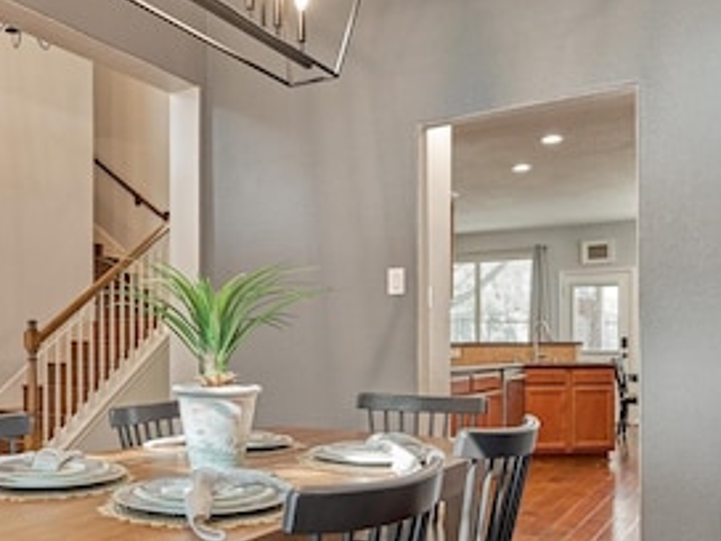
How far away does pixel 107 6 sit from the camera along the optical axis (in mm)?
3584

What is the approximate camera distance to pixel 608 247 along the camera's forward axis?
1154cm

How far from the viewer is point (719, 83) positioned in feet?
10.2

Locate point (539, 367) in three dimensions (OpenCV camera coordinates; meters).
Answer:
(1.51, 0.89, 7.13)

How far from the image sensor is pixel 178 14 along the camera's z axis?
4.03 meters

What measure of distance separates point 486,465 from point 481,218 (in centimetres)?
946

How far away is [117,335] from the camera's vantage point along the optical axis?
5234 mm

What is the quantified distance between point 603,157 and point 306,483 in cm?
671

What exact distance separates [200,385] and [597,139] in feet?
19.4

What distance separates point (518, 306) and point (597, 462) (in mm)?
5122

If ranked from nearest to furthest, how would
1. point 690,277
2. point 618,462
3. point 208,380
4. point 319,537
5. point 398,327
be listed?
1. point 319,537
2. point 208,380
3. point 690,277
4. point 398,327
5. point 618,462

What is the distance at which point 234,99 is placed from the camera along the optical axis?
4.13 metres

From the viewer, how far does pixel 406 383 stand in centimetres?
362

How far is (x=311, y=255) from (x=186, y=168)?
2.96 feet

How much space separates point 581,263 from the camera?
38.4 feet

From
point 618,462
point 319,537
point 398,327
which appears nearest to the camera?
point 319,537

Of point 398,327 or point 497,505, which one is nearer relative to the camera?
point 497,505

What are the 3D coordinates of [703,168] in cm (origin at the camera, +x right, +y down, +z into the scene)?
(119, -35, 309)

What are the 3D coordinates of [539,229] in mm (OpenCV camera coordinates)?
(2471, -536, 11928)

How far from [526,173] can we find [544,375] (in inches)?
85.6

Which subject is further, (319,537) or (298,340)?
(298,340)

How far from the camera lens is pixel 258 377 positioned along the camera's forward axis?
397 cm

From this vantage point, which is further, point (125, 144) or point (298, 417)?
point (125, 144)
